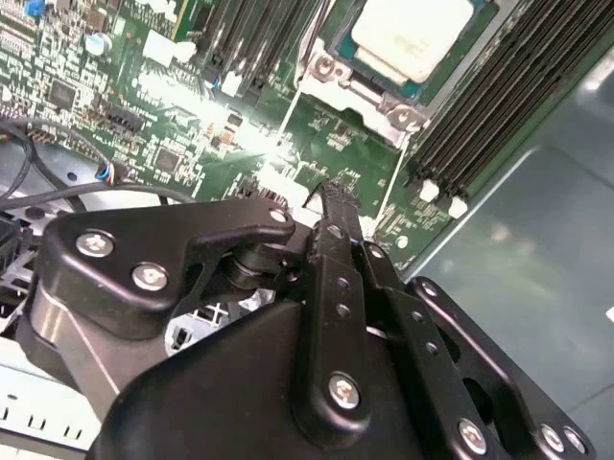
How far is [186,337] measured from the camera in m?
0.17

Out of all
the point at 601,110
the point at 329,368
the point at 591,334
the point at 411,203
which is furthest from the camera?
the point at 411,203

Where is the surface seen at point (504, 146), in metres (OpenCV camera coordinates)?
(0.106, -0.044, 0.202)

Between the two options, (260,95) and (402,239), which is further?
(402,239)

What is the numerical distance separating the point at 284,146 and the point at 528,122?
128mm

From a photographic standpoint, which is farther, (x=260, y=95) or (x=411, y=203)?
(x=411, y=203)

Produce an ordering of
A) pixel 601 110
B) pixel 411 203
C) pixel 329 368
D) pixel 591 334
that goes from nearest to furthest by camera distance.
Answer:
1. pixel 329 368
2. pixel 591 334
3. pixel 601 110
4. pixel 411 203

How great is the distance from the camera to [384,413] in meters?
0.07

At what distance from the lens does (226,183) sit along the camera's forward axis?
0.22m

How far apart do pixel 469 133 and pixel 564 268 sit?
8.3cm

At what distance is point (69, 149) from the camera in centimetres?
20.7

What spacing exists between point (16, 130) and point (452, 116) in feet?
0.72

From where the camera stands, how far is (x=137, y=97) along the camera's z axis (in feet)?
0.63

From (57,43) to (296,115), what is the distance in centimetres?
11.8

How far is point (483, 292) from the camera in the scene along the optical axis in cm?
18.7

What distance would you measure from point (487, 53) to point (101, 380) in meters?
0.20

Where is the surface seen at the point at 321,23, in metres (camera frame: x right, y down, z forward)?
(0.008, -0.093, 0.172)

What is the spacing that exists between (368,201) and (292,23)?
0.10 m

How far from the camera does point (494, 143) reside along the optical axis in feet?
0.66

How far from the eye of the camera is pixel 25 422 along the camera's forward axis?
204 millimetres

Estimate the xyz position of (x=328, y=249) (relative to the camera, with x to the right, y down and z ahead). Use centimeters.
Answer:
(0.7, 0.6, 11.4)

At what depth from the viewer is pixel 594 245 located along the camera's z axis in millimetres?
148
